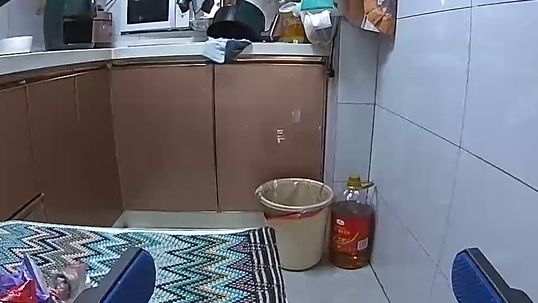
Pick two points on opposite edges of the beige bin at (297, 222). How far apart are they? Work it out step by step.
Real span ~ 35.5 cm
Edge pixels: (287, 177), (319, 262)
Span in the image = sqrt((319 - 287)**2 + (262 - 177)**2) = 91 px
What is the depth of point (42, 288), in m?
0.32
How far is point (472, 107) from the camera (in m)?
0.66
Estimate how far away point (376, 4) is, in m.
1.05
